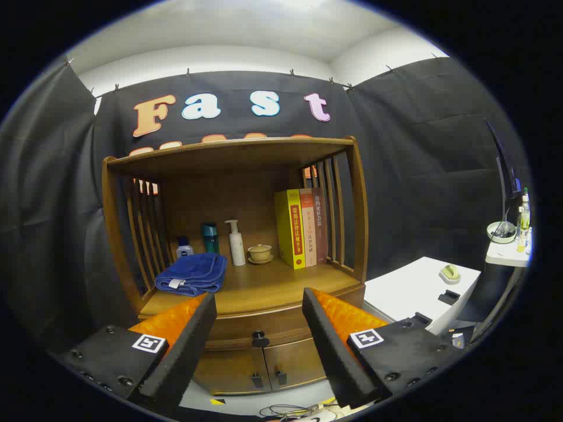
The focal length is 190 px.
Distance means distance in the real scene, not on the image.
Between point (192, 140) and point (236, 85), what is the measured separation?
50.8cm

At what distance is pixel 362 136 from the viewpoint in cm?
116.1

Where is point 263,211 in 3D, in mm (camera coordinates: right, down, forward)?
(-69, 1, 743)

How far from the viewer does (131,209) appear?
0.385m

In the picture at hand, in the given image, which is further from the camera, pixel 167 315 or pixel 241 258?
pixel 241 258

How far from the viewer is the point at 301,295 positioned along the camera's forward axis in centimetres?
42.0

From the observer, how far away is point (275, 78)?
984mm

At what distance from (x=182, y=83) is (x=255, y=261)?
1.252 m

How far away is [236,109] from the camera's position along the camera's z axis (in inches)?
36.11

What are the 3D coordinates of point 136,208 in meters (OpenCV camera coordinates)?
(-0.392, -0.013, 0.418)

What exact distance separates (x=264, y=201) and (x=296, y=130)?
23.05 inches

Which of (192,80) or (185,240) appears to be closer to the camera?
(185,240)

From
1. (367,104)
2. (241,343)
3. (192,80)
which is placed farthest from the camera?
(367,104)

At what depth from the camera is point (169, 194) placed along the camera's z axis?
24.91 inches

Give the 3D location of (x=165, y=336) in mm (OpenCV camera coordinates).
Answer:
(-56, 74, 63)

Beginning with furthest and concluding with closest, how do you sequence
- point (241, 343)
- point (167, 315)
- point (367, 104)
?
point (367, 104) → point (241, 343) → point (167, 315)

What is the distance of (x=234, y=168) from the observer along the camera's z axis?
60.7 cm

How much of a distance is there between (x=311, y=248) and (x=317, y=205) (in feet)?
0.531

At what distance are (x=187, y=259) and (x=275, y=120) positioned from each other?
3.053 feet

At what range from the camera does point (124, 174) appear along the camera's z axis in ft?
1.210

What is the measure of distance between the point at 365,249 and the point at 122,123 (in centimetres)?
138.1

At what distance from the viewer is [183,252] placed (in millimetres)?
602
